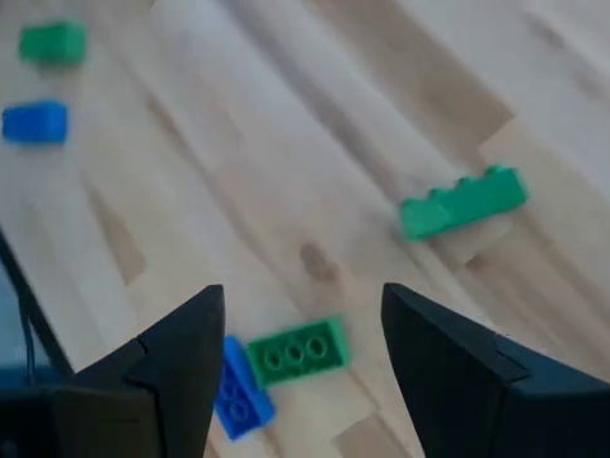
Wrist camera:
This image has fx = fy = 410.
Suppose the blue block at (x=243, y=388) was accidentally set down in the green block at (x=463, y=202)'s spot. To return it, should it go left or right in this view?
Left.
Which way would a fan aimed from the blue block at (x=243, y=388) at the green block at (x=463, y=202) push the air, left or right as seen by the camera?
Right.
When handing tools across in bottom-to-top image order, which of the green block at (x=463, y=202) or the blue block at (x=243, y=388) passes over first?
The blue block.
